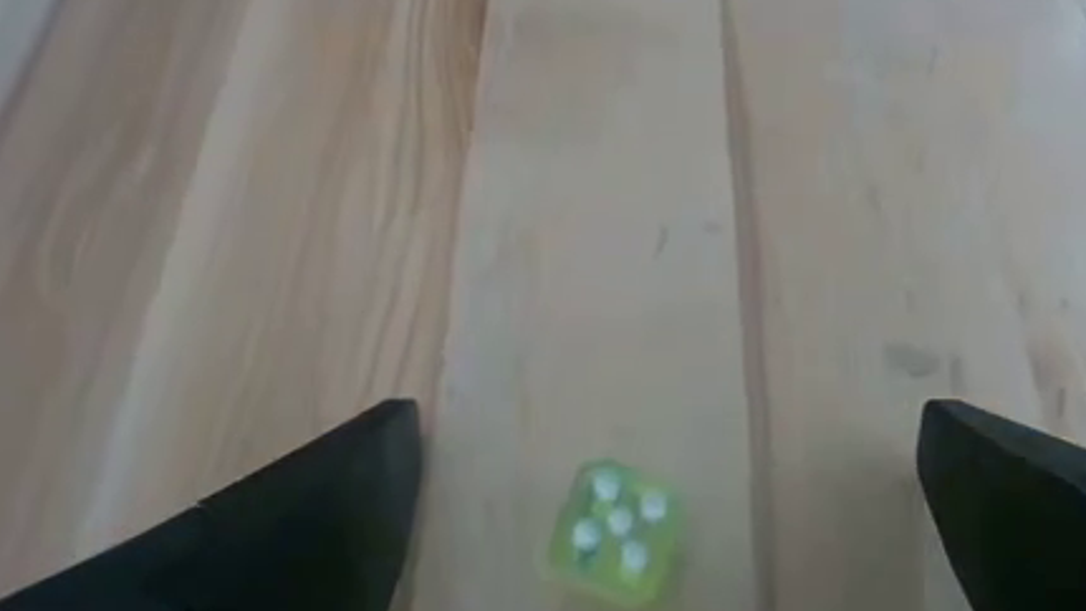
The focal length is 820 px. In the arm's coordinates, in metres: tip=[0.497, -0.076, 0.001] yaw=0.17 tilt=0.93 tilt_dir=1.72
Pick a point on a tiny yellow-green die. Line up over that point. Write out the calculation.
Tiny yellow-green die: at (614, 533)
Where the gripper would land: (678, 448)
Offset right in the image ~ -0.009 m
Offset up in the image ~ -0.014 m
Image right, in the arm's axes = (cos(yaw), sin(yaw)) = (cos(0.17), sin(0.17)) = (0.986, 0.169)
Image up, in the arm's axes = (-sin(yaw), cos(yaw)) = (-0.169, 0.986)
Move = offset right * image right + offset up * image up = -0.009 * (0.986, 0.169) + (-0.014) * (-0.169, 0.986) = (-0.007, -0.015) m
New position = tip + move = (0.497, -0.076) + (-0.007, -0.015) = (0.490, -0.091) m
Length of the move = sqrt((-0.007)**2 + (-0.015)**2) = 0.017 m
Lined up to begin with (within 0.02 m)? 0.017 < 0.02, so yes
